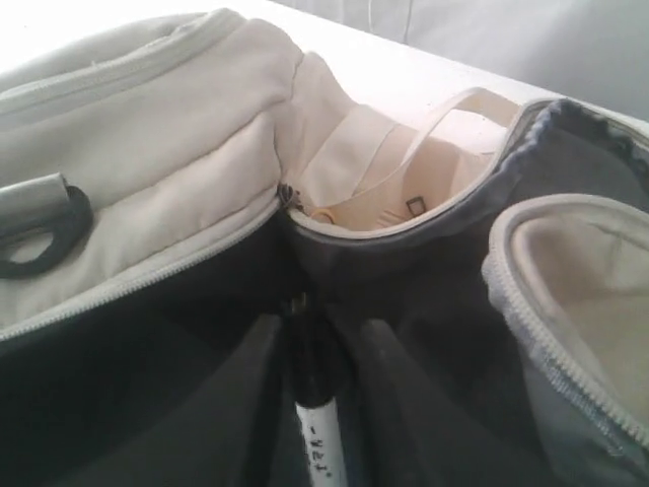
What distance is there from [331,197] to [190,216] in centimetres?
14.1

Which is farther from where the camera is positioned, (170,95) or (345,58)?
(345,58)

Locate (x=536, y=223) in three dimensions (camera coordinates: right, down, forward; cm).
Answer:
(6.5, 0.1, 15.9)

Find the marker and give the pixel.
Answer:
(322, 446)

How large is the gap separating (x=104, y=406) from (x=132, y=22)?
166mm

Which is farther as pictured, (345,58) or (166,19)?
(345,58)

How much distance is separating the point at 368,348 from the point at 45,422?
7.30 inches

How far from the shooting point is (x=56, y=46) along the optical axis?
0.20 metres

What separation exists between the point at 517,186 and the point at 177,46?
0.496ft

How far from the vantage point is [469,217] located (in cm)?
21.1

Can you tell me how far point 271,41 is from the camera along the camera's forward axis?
246mm

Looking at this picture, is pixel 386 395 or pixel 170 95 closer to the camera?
pixel 386 395

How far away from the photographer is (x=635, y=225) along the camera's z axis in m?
0.17

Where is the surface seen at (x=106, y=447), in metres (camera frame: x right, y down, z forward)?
(-0.094, 0.098, 0.225)

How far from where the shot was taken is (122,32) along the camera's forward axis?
0.21 metres

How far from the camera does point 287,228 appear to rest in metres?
0.23

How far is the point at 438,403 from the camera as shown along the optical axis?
0.09m

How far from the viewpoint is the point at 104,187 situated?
0.20 meters
